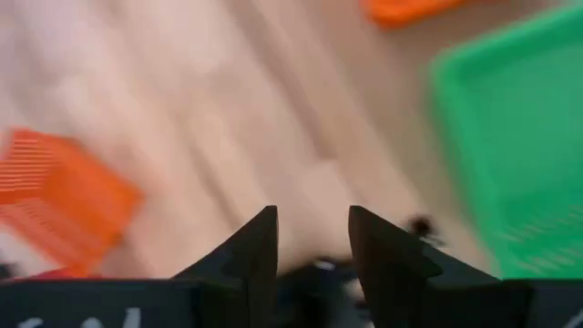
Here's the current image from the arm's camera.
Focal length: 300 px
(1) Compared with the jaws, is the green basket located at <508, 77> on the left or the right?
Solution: Right
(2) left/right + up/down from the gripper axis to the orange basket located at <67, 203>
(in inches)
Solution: Left by 11.8 inches and down by 4.9 inches
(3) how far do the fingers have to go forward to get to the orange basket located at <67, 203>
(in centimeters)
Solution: ~24.3 centimeters
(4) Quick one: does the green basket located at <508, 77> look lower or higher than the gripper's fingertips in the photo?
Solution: Higher
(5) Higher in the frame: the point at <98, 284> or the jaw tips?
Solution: The jaw tips
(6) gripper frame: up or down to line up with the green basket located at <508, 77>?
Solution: Up
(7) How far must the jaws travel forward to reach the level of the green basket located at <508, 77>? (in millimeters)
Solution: ~228 millimeters
